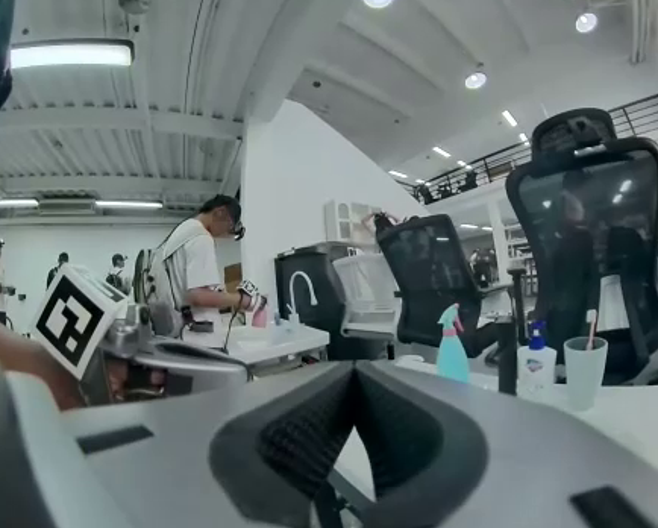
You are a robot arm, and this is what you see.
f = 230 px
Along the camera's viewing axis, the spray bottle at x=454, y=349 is 47.2 cm out.
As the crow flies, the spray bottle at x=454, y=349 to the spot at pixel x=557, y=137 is 70.4 cm.
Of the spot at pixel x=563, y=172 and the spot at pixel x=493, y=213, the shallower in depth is the spot at pixel x=563, y=172.
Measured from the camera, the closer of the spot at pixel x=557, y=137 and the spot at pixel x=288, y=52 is the spot at pixel x=557, y=137.
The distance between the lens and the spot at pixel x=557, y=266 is 51.2 cm.
